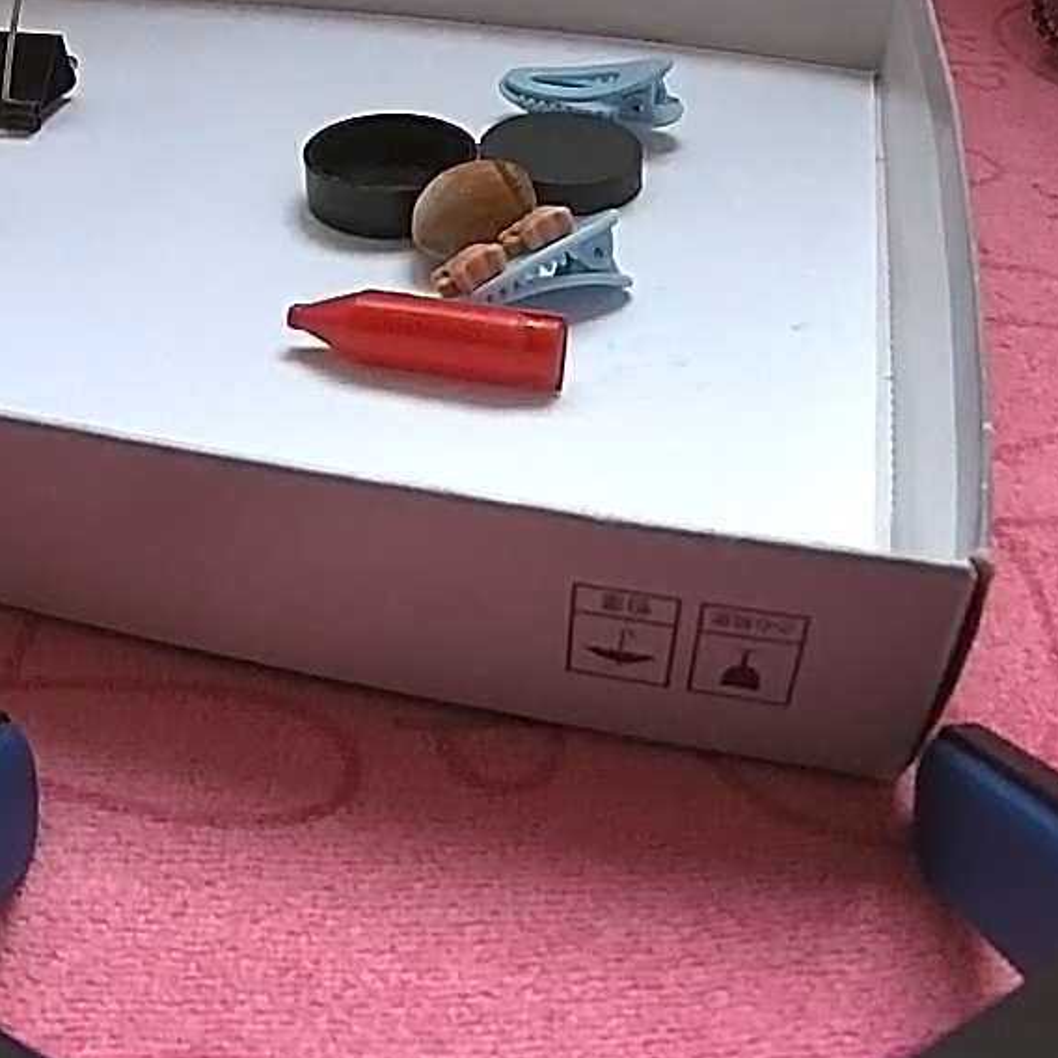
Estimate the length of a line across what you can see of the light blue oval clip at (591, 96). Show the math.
True size ≈ 3.4 cm
Edges: (512, 102), (670, 91)
Size in pixels = √((670 - 512)² + (102 - 91)²) = 158 px
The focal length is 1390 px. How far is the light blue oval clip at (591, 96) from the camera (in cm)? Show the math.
Depth = focal length × true size / size in pixels = 1390 × 3.4 / 158 = 29.9 cm
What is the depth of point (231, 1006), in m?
0.135
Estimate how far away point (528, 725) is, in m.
0.167
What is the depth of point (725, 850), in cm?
15.3
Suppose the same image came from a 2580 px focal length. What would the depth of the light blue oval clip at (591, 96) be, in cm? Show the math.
Depth = focal length × true size / size in pixels = 2580 × 3.4 / 158 = 55.5 cm
